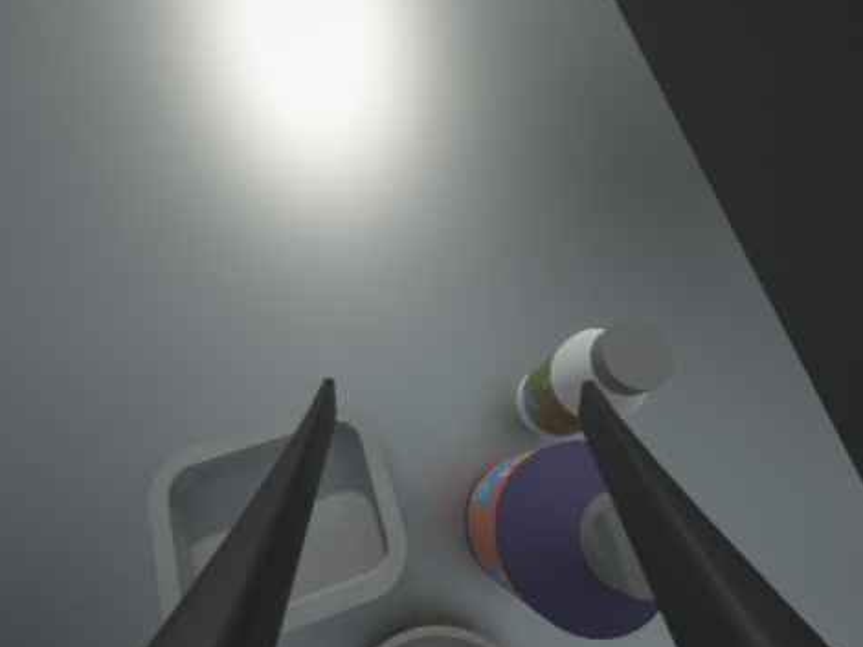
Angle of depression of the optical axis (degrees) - 71°
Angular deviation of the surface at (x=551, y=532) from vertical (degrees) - 37°
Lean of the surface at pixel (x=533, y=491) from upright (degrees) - 37°
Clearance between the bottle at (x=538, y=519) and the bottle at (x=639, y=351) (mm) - 14mm
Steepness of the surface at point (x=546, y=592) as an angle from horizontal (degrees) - 53°
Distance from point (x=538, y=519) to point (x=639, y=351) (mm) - 77mm
